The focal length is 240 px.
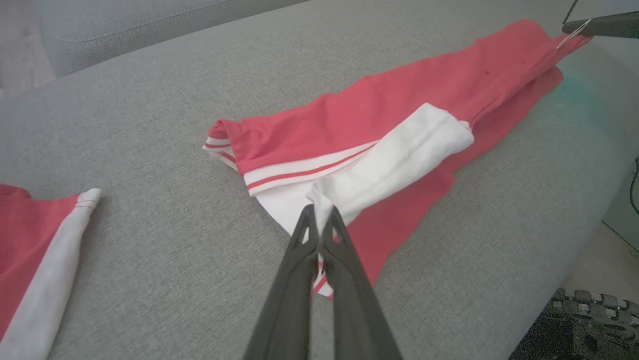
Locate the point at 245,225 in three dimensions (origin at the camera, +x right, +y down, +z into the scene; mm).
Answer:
(-54, 25, 181)

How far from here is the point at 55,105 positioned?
0.233 meters

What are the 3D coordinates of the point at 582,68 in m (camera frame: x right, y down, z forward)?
(0.410, -0.191, 0.354)

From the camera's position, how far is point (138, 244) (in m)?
0.168

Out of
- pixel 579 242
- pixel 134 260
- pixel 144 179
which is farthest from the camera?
pixel 579 242

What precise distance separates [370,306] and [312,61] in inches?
10.98

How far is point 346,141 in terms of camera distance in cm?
19.1

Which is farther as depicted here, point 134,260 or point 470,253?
point 470,253

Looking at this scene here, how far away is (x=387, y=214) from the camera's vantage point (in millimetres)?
186

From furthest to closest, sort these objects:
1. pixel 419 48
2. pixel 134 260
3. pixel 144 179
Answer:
pixel 419 48 → pixel 144 179 → pixel 134 260

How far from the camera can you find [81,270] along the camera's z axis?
15.7cm

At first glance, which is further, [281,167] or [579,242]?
[579,242]

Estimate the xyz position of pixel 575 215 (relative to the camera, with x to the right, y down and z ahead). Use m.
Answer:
(0.261, 0.025, 0.236)

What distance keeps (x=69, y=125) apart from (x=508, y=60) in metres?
0.467

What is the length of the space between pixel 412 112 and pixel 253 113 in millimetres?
145

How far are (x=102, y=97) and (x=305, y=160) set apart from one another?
22.9cm

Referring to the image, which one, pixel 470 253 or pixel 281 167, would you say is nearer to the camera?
pixel 281 167

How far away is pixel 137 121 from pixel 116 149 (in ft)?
0.111

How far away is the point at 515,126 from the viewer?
0.859ft

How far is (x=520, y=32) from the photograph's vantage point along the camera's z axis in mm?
302

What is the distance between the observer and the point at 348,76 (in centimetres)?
26.7

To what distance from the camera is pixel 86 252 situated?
0.532 ft

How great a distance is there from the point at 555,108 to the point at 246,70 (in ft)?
1.241
